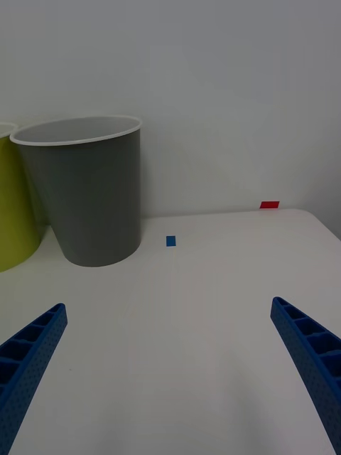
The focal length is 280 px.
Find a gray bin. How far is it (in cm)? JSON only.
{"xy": [89, 183], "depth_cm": 42.7}
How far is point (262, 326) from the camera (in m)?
0.36
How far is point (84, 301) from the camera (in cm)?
44.5
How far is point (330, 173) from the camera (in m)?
0.58
